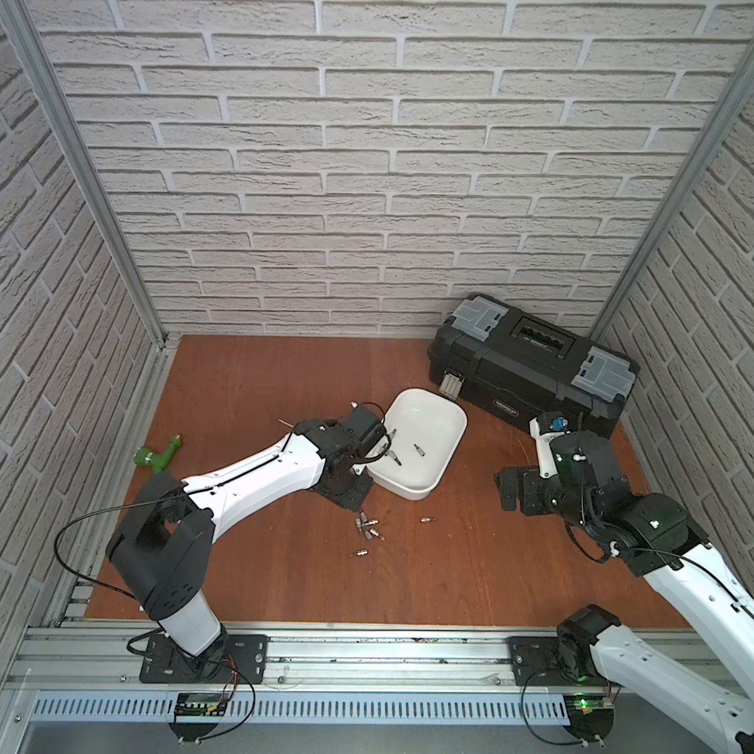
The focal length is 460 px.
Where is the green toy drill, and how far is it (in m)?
(161, 464), 0.972 m
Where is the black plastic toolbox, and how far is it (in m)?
(586, 387), 0.901 m
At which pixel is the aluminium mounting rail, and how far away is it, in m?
(299, 659), 0.766 m
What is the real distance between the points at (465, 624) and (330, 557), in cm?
26.6
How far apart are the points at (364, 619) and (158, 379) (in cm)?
76.2
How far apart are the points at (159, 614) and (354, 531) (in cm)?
49.0
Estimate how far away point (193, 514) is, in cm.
47.1
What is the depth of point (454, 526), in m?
0.904
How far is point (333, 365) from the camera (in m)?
1.169
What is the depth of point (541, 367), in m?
0.934
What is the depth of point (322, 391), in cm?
111.2
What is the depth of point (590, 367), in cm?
93.5
